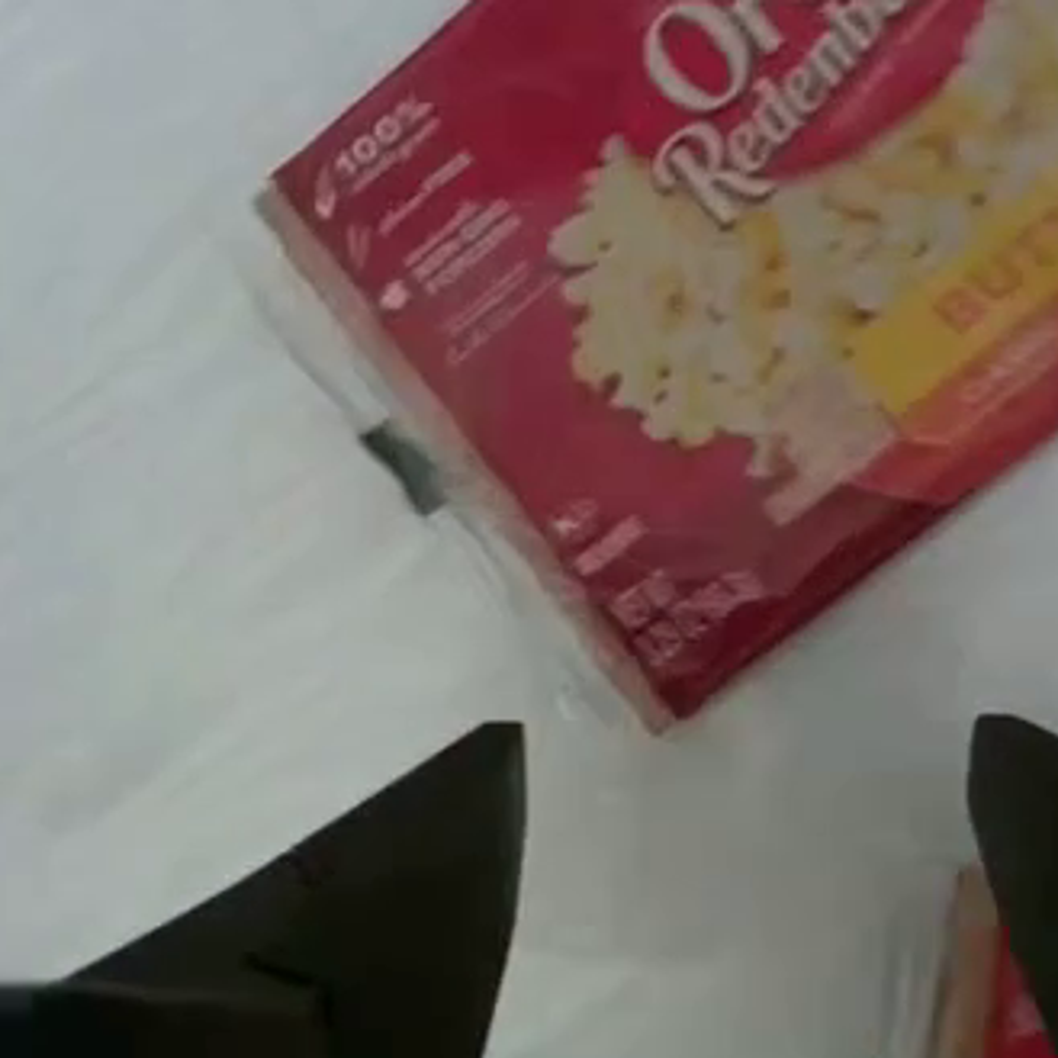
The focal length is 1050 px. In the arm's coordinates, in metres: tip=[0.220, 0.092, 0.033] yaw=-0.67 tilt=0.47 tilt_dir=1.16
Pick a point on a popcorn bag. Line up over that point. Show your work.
Popcorn bag: at (738, 252)
Where the gripper would land: (767, 751)
Offset right in the image ≈ -0.003 m
Offset up in the image ≈ 0.069 m
Image right, in the arm's axes = (cos(yaw), sin(yaw)) = (cos(-0.67), sin(-0.67)) = (0.784, -0.621)
Image up, in the arm's axes = (-sin(yaw), cos(yaw)) = (0.621, 0.784)
Move = offset right × image right + offset up × image up = -0.003 × (0.784, -0.621) + 0.069 × (0.621, 0.784) = (0.040, 0.056) m
New position = tip + move = (0.220, 0.092) + (0.040, 0.056) = (0.260, 0.148) m
Distance to move = √(0.040² + 0.056²) = 0.069 m
Lined up to begin with (within 0.02 m)? 0.069 ≥ 0.02, so no
